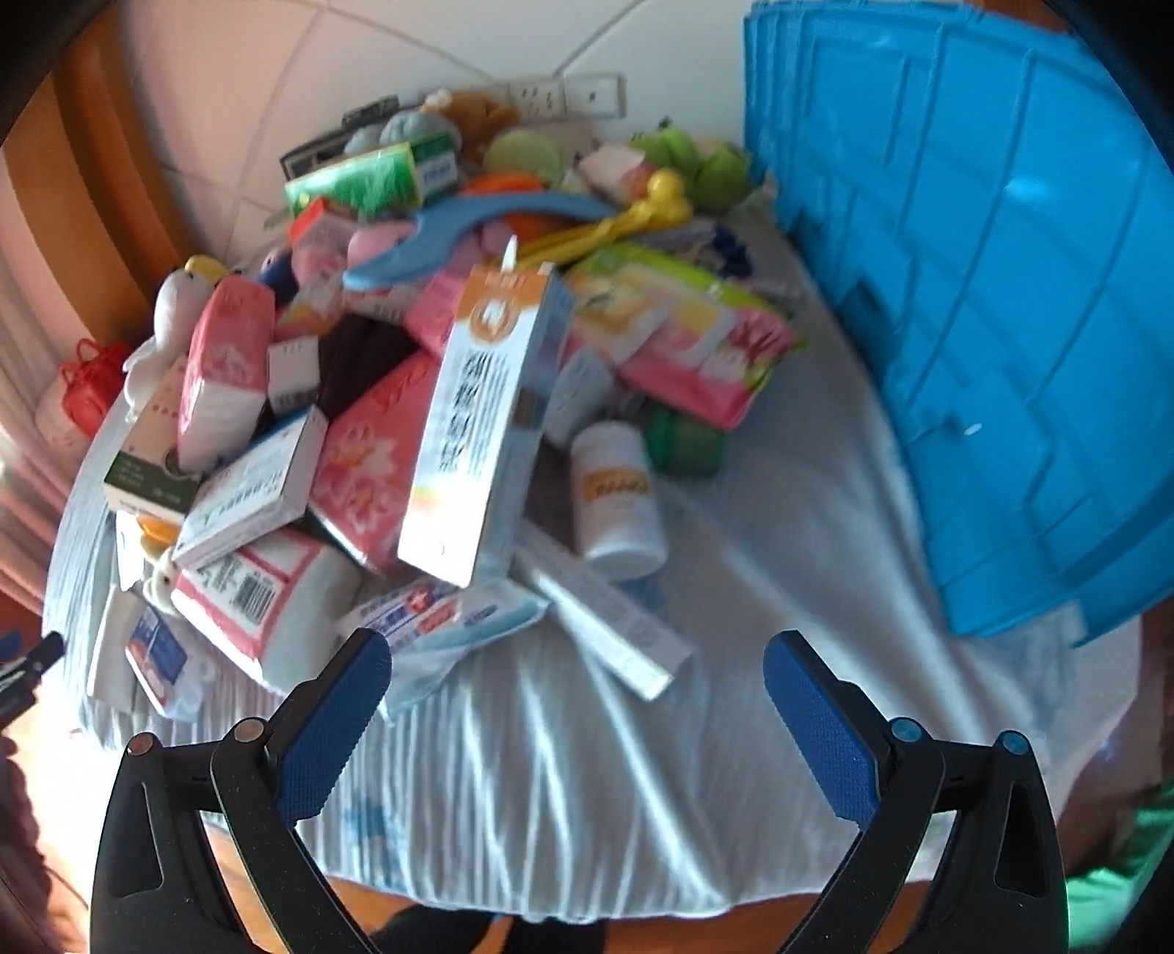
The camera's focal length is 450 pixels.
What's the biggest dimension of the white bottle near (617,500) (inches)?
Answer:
Estimated 3.4 in.
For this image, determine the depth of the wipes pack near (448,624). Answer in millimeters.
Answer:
The depth is 202 mm.
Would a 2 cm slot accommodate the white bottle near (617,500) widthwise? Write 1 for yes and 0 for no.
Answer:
0
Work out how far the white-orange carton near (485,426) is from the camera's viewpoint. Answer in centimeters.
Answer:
Approximately 18.6 cm.
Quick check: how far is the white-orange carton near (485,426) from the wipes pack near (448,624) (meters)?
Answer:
0.093 m
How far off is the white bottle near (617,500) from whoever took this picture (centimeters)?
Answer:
I'd say 22.2 cm.
